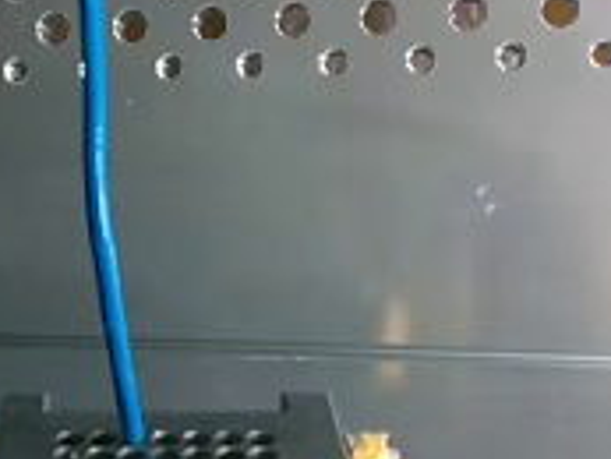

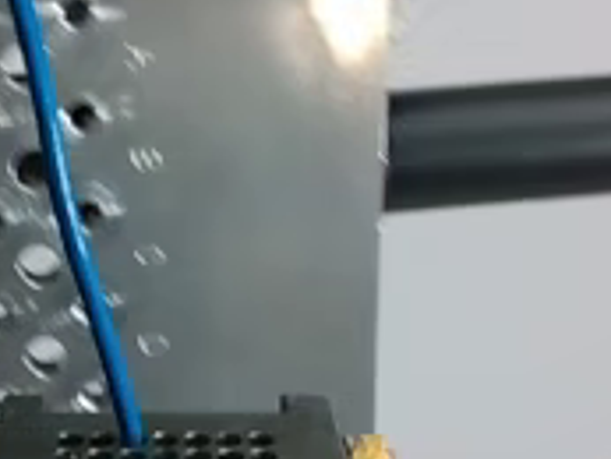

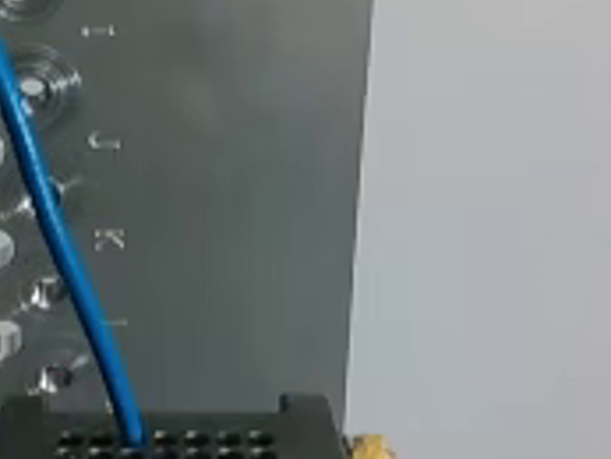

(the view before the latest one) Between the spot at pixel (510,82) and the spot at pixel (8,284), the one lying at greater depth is the spot at pixel (510,82).
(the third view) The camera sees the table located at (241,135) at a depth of 202 mm.
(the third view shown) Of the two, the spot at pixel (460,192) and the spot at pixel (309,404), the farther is the spot at pixel (460,192).
